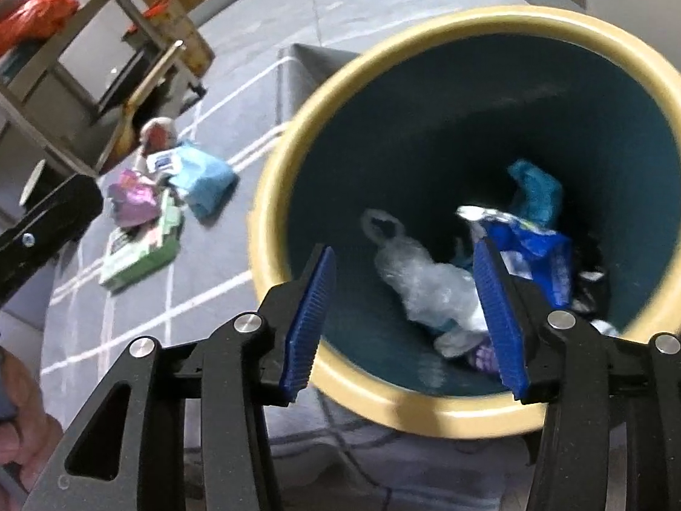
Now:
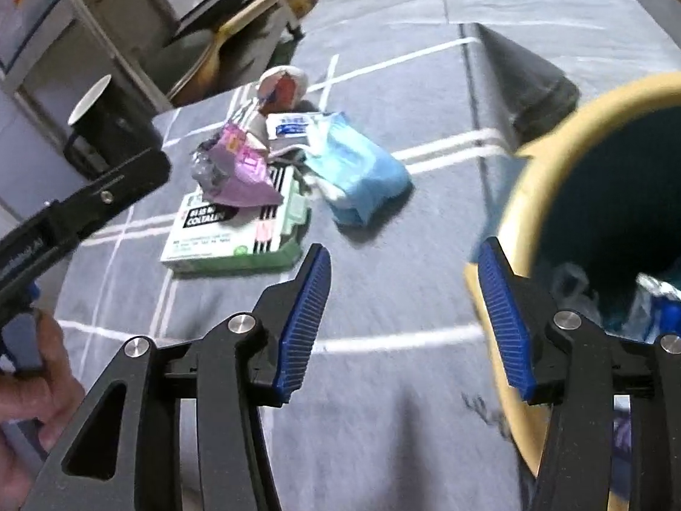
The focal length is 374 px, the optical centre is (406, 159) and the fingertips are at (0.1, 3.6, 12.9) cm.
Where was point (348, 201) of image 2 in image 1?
[192, 197]
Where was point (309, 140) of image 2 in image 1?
[173, 166]
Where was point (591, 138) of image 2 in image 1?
[327, 109]
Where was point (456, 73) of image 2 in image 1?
[271, 88]
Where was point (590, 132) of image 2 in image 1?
[325, 104]
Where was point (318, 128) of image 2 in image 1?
[178, 155]
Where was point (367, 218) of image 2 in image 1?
[211, 207]
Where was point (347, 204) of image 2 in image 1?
[193, 200]
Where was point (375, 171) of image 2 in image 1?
[207, 172]
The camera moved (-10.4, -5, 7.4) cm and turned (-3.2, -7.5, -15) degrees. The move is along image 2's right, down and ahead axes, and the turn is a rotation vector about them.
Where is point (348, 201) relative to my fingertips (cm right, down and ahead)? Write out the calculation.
In image 1: (192, 197)
Lens distortion: too large to triangulate
Depth ≈ 21.1 cm
Right of the camera = (x − centre x) × depth / focal length = (348 − 406) × 21.1 / 374 = -3.3 cm
Down from the camera = (y − centre y) × depth / focal length = (201 − 159) × 21.1 / 374 = 2.4 cm
Offset = (right, down, depth) − fingertips = (-3.3, 2.4, 21.1) − (0.1, 3.6, 12.9) = (-3.4, -1.2, 8.2) cm
Between the fingers? no
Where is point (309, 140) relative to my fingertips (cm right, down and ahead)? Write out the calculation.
In image 1: (173, 166)
Lens distortion: too large to triangulate
Depth ≈ 25.7 cm
Right of the camera = (x − centre x) × depth / focal length = (309 − 406) × 25.7 / 374 = -6.7 cm
Down from the camera = (y − centre y) × depth / focal length = (140 − 159) × 25.7 / 374 = -1.3 cm
Offset = (right, down, depth) − fingertips = (-6.7, -1.3, 25.7) − (0.1, 3.6, 12.9) = (-6.8, -4.9, 12.8) cm
Between the fingers? no
